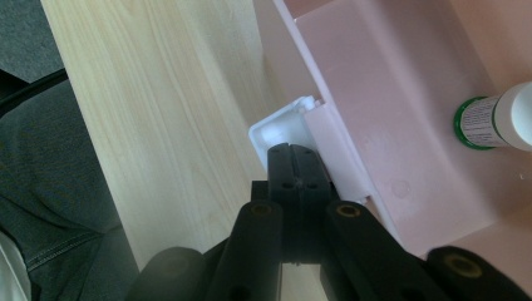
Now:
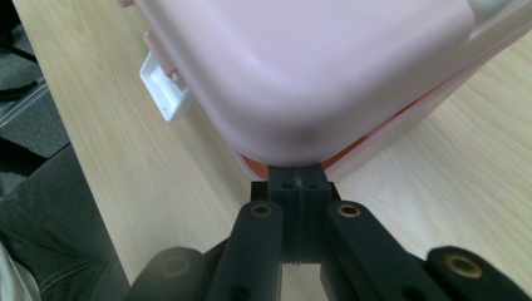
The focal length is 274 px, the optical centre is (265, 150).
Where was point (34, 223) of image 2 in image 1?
[18, 184]
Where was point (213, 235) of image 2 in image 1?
hidden
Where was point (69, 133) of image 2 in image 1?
[82, 96]
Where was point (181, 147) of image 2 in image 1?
[240, 159]
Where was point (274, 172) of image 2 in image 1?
on the gripper
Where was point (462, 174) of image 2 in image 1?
out of view
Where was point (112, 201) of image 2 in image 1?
[138, 205]
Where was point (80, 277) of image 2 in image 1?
[75, 253]
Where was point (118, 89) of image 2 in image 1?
[159, 51]
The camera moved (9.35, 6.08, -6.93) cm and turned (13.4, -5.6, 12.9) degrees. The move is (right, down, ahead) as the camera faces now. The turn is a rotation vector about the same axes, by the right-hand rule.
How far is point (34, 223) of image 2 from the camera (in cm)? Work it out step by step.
Match in image 1: (18, 184)
Lens distortion: small
Without the rotation = (18, 184) rotated by (-13.4, 5.6, -12.9) degrees = (66, 299)
Disparity in y = 299 − 223 = 76 px
Pixels from centre = 299 − 150 = 149 px
Depth = (focal length × move down − pixels from centre × move ahead) ÷ disparity = (274 × 6.08 − 149 × (-6.93)) ÷ 76 = (1665.92 − (-1032.57)) ÷ 76 = 2698.49 ÷ 76 = 35.5 cm
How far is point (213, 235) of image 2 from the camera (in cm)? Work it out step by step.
Match in image 1: hidden, so can't triangulate
Depth by eye ≈ 24.8 cm
